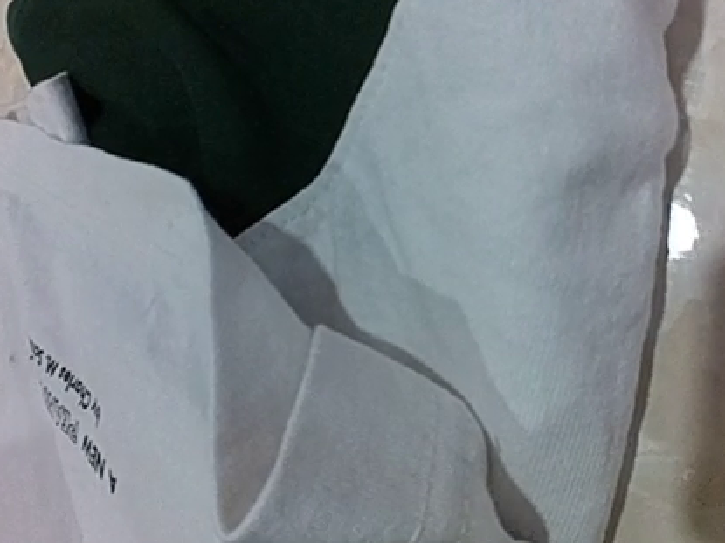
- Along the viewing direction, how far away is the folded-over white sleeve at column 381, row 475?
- Approximately 0.084 meters
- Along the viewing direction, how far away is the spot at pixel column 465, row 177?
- Approximately 0.091 meters
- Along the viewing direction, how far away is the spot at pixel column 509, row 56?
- Approximately 0.084 meters
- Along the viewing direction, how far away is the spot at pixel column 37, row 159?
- Approximately 0.167 meters
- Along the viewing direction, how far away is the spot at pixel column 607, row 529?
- Approximately 0.090 meters
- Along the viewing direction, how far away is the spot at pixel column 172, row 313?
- Approximately 0.123 meters
